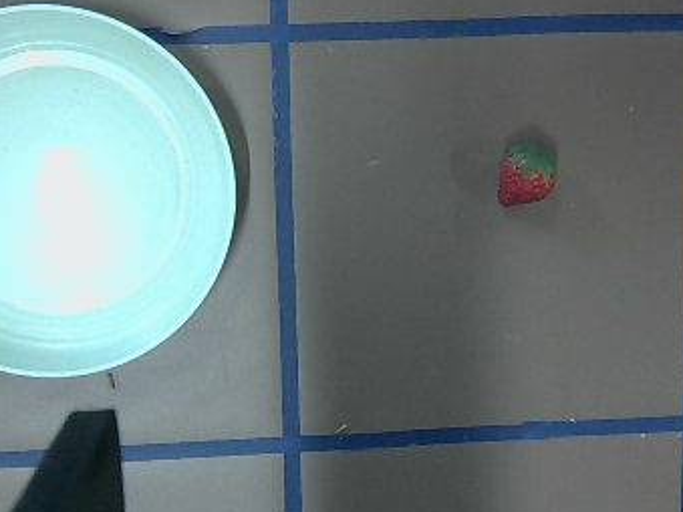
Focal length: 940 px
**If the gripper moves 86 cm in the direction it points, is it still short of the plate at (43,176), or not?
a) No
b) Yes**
a) No

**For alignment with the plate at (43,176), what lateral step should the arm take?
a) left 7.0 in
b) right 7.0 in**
a) left 7.0 in

